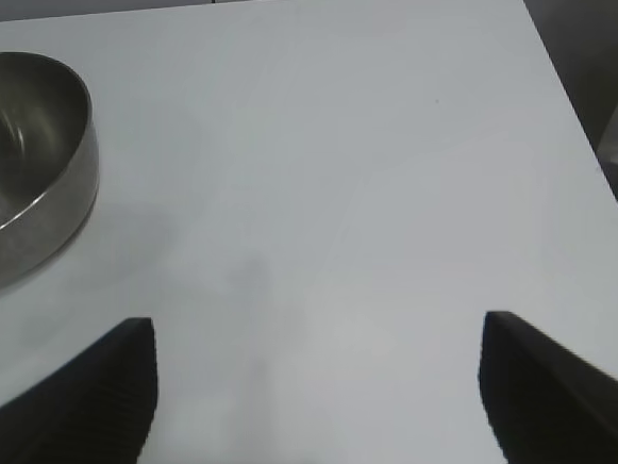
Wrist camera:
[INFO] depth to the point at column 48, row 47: 59.5 cm.
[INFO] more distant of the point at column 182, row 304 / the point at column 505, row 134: The point at column 505, row 134.
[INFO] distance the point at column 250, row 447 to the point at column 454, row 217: 22.8 cm.
